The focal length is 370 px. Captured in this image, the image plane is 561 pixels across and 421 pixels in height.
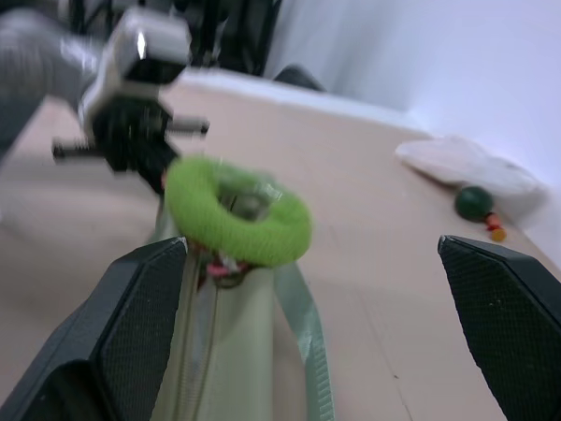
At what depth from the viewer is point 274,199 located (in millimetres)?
202

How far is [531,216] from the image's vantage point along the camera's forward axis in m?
0.601

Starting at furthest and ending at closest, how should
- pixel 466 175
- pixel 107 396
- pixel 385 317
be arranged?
pixel 466 175
pixel 385 317
pixel 107 396

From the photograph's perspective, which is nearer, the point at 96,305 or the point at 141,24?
the point at 96,305

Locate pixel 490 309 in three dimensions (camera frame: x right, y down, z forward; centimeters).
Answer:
(4.6, 2.1, 8.0)

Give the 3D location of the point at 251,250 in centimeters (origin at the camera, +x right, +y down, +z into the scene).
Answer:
(-1.4, 1.9, 18.1)

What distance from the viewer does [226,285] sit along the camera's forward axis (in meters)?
0.185

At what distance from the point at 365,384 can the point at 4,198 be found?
38.7 centimetres

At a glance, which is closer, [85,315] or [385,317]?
[85,315]

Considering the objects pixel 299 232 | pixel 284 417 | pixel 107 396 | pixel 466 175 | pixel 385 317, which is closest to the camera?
pixel 107 396

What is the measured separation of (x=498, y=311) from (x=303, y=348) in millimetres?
259

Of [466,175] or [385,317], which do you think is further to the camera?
[466,175]

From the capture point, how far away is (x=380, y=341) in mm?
350

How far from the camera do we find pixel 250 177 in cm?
20.5

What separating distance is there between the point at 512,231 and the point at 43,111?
0.744m

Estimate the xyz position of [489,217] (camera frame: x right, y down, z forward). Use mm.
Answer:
(344, 12, 606)

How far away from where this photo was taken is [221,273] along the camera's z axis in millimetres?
184

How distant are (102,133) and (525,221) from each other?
63.9cm

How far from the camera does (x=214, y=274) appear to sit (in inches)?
7.28

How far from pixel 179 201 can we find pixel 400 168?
0.580m

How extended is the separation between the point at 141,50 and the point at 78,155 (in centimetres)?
9.4

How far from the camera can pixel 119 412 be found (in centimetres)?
6.2

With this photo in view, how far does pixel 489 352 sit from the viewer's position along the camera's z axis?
81 millimetres
